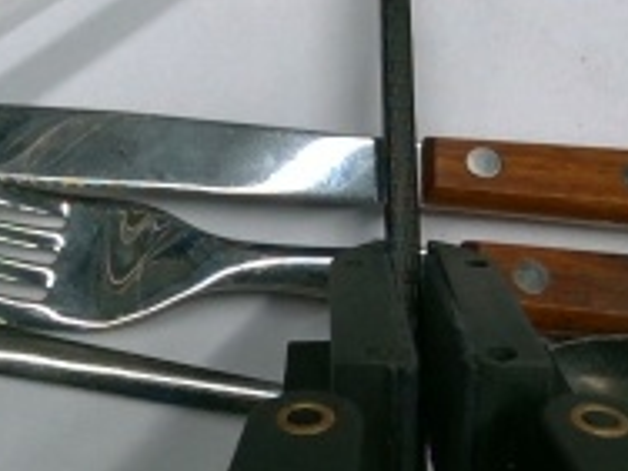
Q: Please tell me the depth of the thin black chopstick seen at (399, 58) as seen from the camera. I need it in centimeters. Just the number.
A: 11.7
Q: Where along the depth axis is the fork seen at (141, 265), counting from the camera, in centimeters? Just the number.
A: 11.8
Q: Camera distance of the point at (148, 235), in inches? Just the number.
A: 4.7
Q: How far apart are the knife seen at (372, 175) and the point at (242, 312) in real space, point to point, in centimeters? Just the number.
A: 3.3
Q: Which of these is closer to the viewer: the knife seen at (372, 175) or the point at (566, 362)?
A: point at (566, 362)
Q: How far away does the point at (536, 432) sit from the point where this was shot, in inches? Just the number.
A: 2.7
